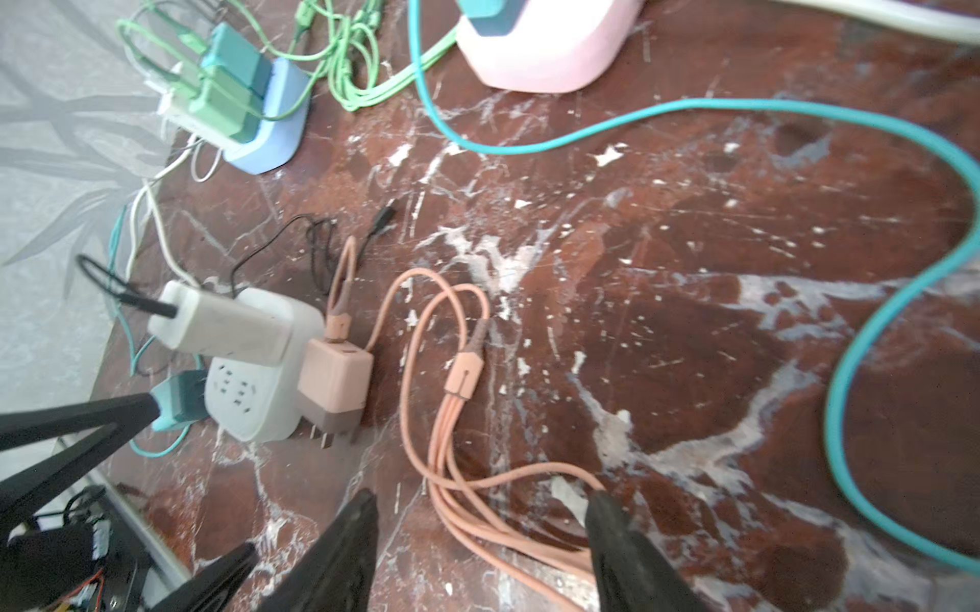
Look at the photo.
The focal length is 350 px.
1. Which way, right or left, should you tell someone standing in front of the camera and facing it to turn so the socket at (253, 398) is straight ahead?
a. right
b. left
a
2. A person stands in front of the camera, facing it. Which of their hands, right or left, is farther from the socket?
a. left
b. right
a
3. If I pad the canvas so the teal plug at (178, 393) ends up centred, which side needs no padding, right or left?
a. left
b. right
b
